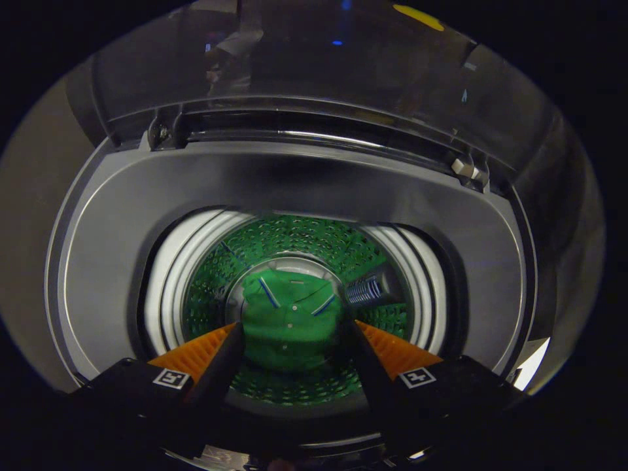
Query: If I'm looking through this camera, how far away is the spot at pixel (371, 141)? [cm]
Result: 13.8
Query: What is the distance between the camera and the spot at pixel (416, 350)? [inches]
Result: 3.8
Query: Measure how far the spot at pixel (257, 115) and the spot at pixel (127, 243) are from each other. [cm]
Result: 15.0
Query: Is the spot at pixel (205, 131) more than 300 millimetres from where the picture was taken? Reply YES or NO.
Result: NO
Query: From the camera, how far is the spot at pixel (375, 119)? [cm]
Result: 12.2
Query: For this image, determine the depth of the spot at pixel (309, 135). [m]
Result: 0.134
